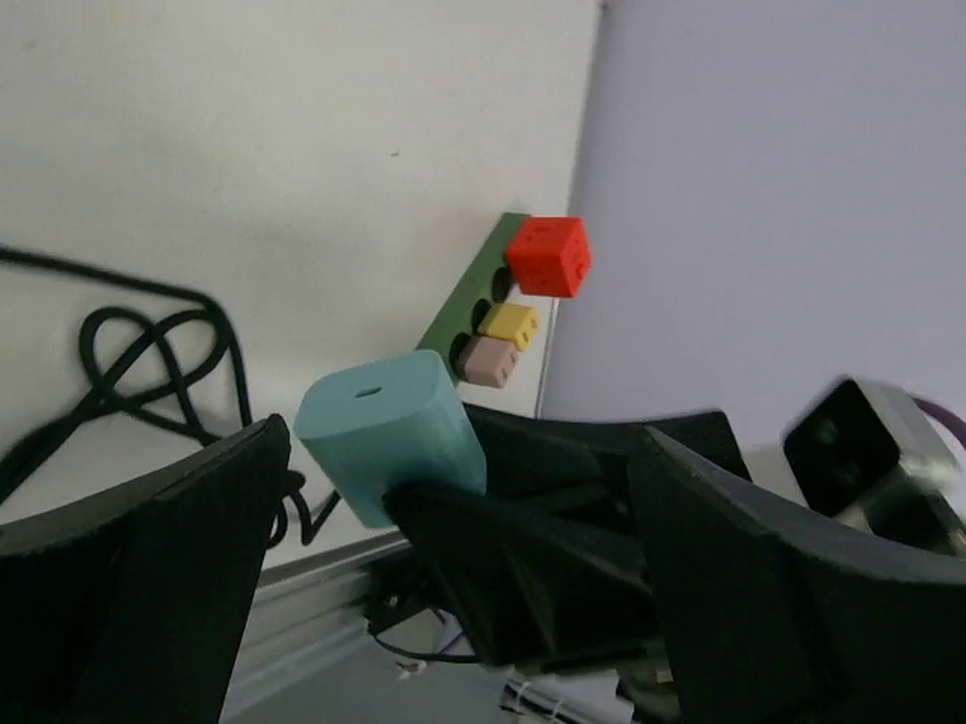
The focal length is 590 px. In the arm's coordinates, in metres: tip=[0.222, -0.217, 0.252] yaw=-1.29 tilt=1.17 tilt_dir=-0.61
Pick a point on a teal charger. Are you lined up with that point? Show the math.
Teal charger: at (384, 426)
Spot straight below the gripper: (426, 429)
Gap right in the picture ≈ -0.007 m
Gap up in the picture ≈ 0.001 m
Picture right, in the arm's axes = (cos(yaw), sin(yaw)) = (cos(-1.29), sin(-1.29)) = (0.277, -0.961)
Picture up, in the arm's axes = (-sin(yaw), cos(yaw)) = (0.961, 0.277)
Move = gap right * picture right + gap up * picture up = -0.007 * (0.277, -0.961) + 0.001 * (0.961, 0.277) = (-0.001, 0.007) m
Target = tip + move = (0.222, -0.217) + (-0.001, 0.007) = (0.221, -0.210) m
Length of the move = sqrt((-0.001)^2 + 0.007^2) = 0.007 m
Lined up (within 0.02 m)? 0.007 < 0.02, so yes
